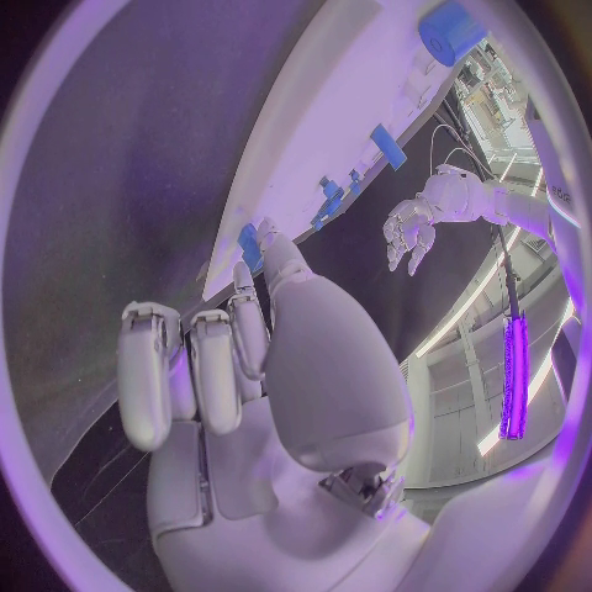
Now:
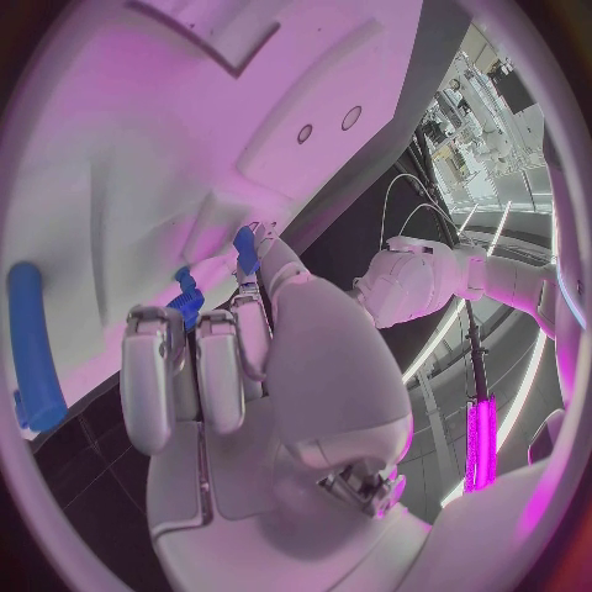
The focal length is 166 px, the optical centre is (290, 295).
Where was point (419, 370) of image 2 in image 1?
[461, 321]
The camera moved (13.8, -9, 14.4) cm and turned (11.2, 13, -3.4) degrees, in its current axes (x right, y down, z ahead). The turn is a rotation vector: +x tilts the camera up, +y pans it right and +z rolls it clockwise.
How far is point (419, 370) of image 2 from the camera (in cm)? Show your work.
Same point in image 1: (461, 321)
Lens distortion: too large to triangulate
Estimated depth ~ 218.3 cm
